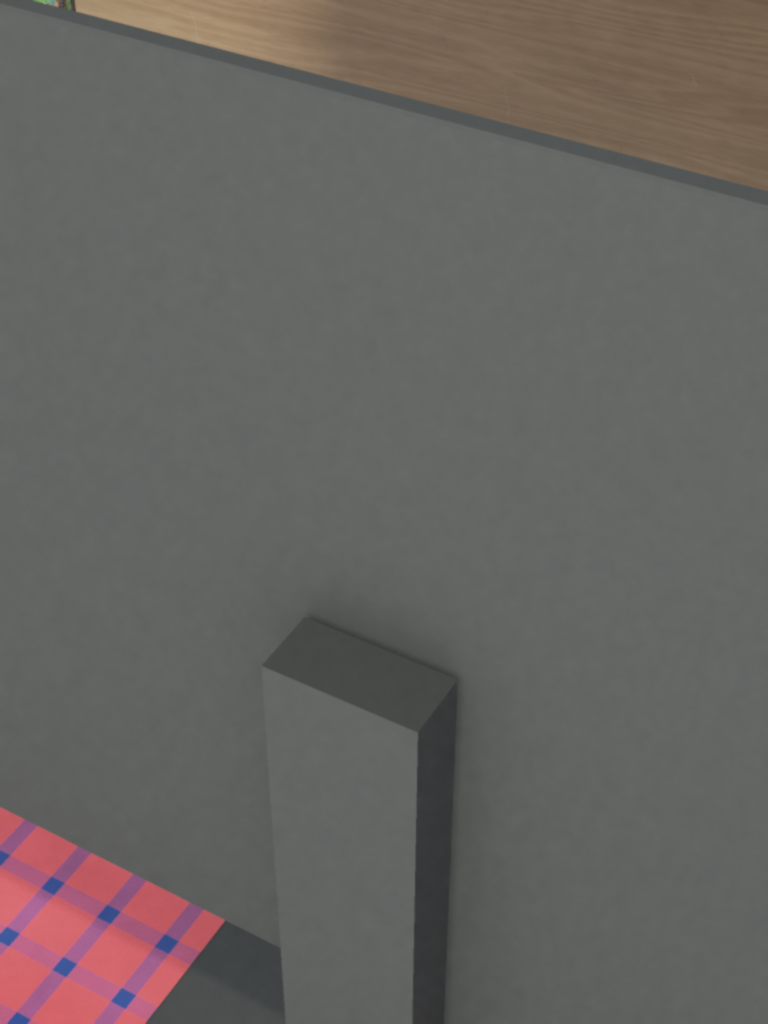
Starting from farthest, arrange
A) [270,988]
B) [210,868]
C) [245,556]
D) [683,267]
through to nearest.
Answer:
[270,988] > [210,868] > [245,556] > [683,267]

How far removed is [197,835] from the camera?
2.098 feet

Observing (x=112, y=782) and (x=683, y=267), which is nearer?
(x=683, y=267)

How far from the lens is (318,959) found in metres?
0.592

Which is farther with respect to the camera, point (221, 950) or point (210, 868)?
point (221, 950)

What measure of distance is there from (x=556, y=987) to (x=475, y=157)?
311 millimetres

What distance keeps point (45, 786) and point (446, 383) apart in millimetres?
323

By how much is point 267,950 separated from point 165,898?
0.206ft

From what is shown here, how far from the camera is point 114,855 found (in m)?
0.683

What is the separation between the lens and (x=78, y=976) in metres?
0.748

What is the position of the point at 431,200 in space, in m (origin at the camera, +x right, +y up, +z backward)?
(0.012, 0.076, -0.406)

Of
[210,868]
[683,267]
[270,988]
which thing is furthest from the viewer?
[270,988]

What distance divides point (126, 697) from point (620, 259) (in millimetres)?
296

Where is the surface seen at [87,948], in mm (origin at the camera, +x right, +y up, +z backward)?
(-136, -201, -760)

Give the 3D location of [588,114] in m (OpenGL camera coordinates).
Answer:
(0.136, 0.265, -1.103)

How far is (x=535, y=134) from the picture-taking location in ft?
1.267

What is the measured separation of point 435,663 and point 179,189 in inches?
6.40

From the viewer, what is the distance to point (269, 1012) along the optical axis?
0.723 meters

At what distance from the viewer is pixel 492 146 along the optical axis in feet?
1.272

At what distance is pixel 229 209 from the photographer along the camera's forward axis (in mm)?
442

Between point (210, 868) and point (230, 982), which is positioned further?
point (230, 982)

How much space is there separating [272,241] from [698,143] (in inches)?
27.38

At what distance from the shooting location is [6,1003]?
738 mm
